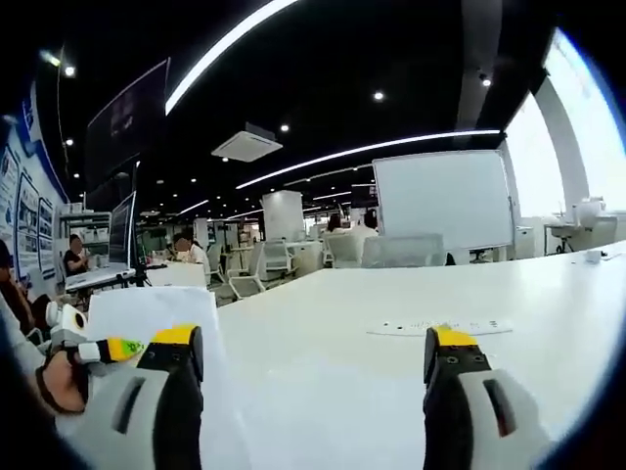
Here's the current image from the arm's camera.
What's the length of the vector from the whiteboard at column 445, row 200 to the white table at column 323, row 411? They're about 4.0 ft apart.
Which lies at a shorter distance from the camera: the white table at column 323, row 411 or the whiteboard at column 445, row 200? Pretty sure it's the white table.
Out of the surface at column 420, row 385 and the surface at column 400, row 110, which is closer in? The surface at column 420, row 385.
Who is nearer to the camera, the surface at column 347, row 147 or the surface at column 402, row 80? Going with the surface at column 402, row 80.
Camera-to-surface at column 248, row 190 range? About 16.7 ft.
